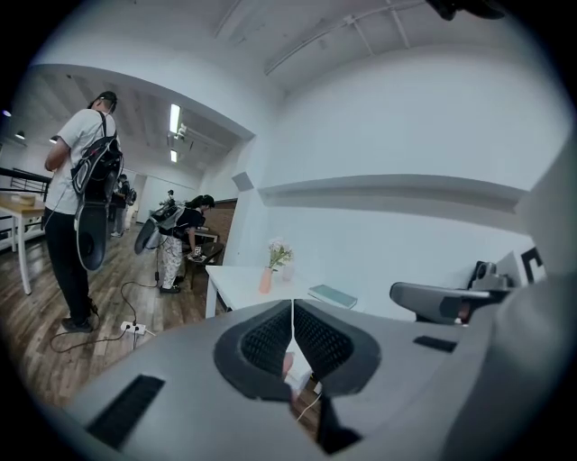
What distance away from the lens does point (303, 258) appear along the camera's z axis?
3.422 feet

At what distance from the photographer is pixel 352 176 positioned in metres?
0.71

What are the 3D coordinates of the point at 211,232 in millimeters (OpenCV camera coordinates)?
(-1632, 43, 2613)

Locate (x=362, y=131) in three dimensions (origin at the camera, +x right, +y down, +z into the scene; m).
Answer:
(0.468, -0.634, 0.694)

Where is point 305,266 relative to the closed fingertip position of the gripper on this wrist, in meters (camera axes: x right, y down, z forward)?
(0.112, 0.219, 0.911)

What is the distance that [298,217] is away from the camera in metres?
1.15

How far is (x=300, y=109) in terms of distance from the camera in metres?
1.21

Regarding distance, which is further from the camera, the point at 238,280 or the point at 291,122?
the point at 291,122

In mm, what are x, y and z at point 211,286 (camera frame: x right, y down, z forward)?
(-509, 367, 778)

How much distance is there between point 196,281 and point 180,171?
489.6 centimetres

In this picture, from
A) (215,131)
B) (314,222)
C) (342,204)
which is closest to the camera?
(342,204)

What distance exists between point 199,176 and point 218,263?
4556 mm

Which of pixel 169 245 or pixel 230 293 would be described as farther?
pixel 169 245

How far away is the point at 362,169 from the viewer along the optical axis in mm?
667

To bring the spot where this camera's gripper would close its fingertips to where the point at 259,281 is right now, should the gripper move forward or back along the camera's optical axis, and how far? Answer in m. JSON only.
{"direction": "forward", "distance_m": 0.673}

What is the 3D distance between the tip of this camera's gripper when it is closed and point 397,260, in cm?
76.1

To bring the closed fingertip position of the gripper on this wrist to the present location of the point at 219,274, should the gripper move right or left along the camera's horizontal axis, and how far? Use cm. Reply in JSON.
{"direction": "left", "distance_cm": 41.9}

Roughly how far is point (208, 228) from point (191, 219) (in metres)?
1.68

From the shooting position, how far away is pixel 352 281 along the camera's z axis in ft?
2.50

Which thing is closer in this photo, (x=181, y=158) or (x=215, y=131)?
(x=215, y=131)

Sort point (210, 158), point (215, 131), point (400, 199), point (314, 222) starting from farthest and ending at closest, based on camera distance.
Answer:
point (210, 158) → point (215, 131) → point (314, 222) → point (400, 199)

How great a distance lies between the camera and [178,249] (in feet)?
4.65

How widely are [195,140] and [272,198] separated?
10.153 ft

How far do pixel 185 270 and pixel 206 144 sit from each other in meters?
3.05

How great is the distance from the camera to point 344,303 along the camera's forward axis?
2.038 feet

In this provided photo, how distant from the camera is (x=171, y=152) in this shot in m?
3.33

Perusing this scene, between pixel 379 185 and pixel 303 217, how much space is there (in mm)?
608
